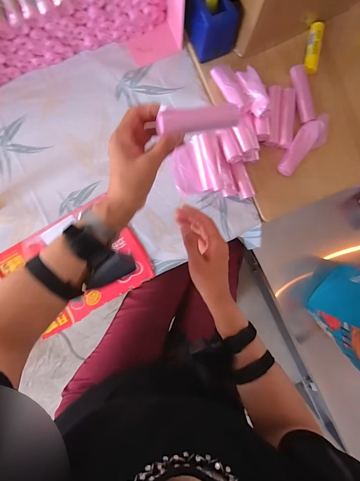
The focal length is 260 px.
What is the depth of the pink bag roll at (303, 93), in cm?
57.0
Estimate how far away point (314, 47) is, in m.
0.554
